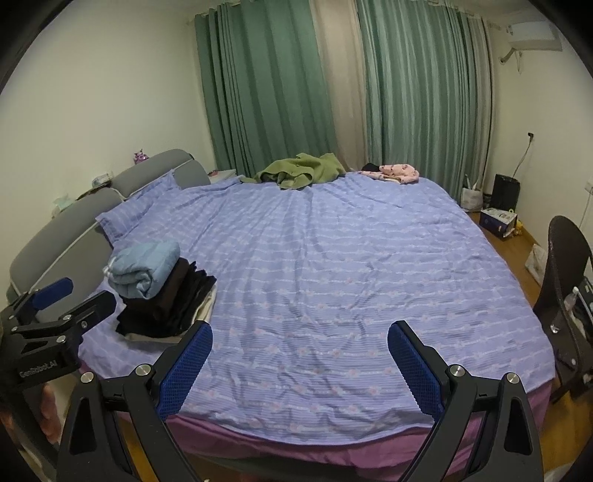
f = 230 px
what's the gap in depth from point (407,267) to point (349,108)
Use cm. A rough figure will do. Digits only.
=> 117
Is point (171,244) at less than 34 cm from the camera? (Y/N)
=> N
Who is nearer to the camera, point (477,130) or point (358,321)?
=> point (358,321)
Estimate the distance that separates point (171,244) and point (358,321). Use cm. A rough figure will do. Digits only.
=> 54
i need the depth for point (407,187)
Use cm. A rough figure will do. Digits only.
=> 133
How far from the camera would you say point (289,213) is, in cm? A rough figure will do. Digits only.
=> 107
